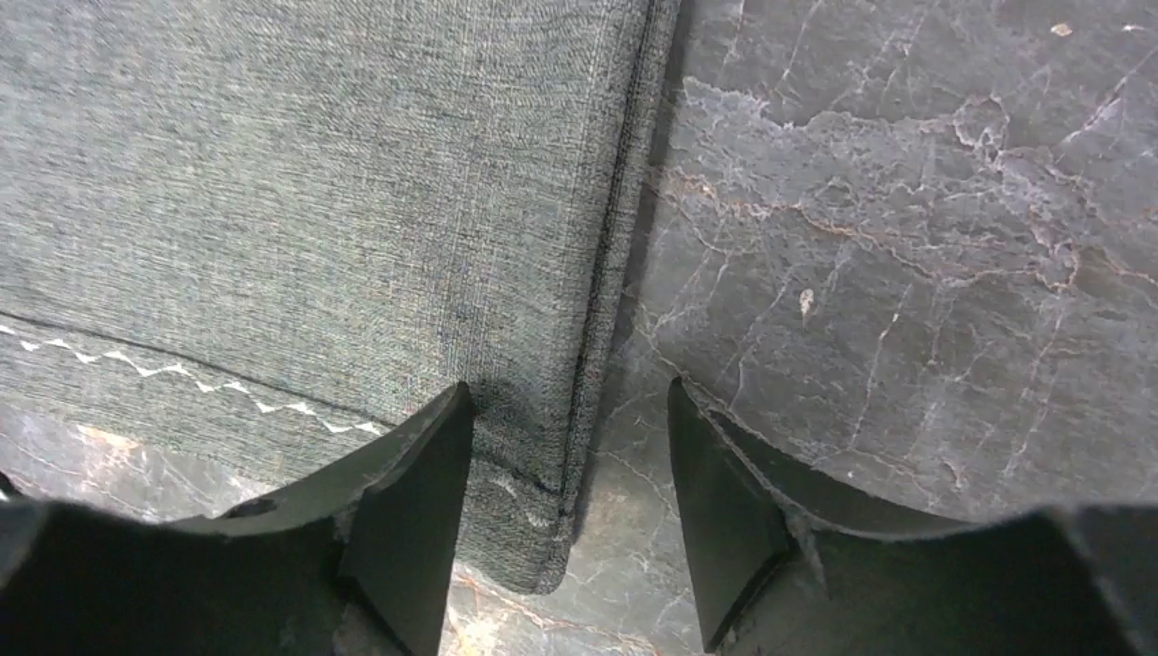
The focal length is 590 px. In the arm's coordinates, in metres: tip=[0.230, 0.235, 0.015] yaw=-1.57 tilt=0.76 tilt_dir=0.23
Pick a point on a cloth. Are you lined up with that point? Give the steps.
Cloth: at (320, 183)
Going straight down, the gripper lands at: (572, 393)
Error right in the image ≈ -0.072 m
Error up in the image ≈ 0.054 m
Image right, in the arm's axes = (cos(yaw), sin(yaw)) = (cos(-1.57), sin(-1.57)) = (0.001, -1.000)
Image up, in the arm's axes = (-sin(yaw), cos(yaw)) = (1.000, 0.001)
Move = error right × image right + error up × image up = -0.072 × (0.001, -1.000) + 0.054 × (1.000, 0.001) = (0.054, 0.072) m
New position = tip + move = (0.230, 0.235) + (0.054, 0.072) = (0.284, 0.307) m
Length of the move = √(0.054² + 0.072²) = 0.090 m
Lined up (within 0.02 m)? 0.090 ≥ 0.02, so no
